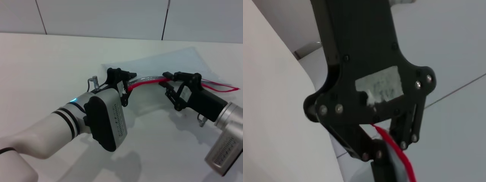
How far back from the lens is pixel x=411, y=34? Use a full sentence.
Pixel x=411, y=34 lies at roughly 0.768 m from the camera.

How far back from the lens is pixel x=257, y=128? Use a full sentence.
Pixel x=257, y=128 lies at roughly 0.363 m from the camera.

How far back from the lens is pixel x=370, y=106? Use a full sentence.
Pixel x=370, y=106 lies at roughly 0.184 m from the camera.

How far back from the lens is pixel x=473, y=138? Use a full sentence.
Pixel x=473, y=138 lies at roughly 0.566 m from the camera.

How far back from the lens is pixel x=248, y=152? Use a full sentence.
Pixel x=248, y=152 lies at roughly 0.315 m from the camera.

